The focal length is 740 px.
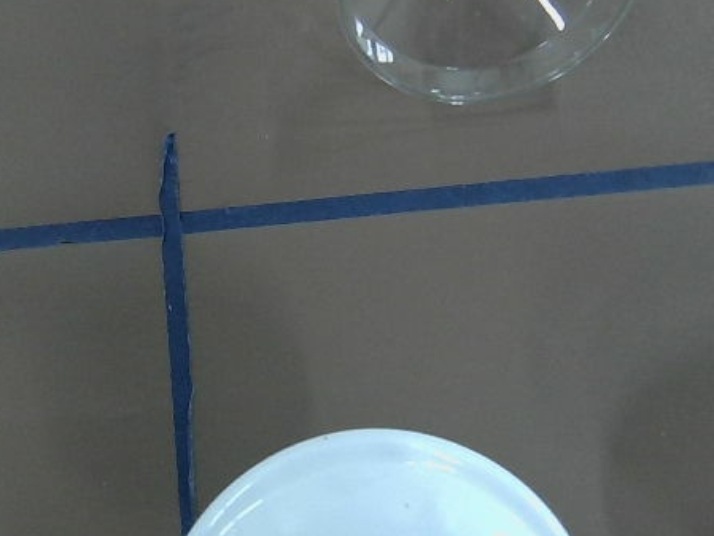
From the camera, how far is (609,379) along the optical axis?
1.028ft

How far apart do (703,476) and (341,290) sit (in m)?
0.17

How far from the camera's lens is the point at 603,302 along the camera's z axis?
31.7cm

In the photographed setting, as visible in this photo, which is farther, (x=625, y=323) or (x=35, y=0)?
(x=35, y=0)

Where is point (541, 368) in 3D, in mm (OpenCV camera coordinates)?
(78, 43, 314)

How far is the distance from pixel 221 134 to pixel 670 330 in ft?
0.69

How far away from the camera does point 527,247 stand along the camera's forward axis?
32.0 centimetres

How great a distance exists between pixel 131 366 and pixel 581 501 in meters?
0.20

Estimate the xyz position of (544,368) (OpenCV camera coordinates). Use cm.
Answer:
(8.0, 4.3, 31.4)

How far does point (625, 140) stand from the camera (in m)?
0.32

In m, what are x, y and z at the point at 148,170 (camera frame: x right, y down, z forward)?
(-0.093, -0.043, 0.328)

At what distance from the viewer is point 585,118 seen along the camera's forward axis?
0.33 metres

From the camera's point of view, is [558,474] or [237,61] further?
[237,61]

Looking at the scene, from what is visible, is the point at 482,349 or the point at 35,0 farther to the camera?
the point at 35,0

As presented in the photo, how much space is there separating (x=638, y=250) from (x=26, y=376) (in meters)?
0.27

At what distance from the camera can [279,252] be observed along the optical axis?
1.059ft

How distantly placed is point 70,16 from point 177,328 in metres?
0.15

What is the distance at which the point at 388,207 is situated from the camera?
324mm

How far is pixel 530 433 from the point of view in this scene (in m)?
0.31

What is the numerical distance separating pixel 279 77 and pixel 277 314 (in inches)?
4.15

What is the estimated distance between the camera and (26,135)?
0.33 m
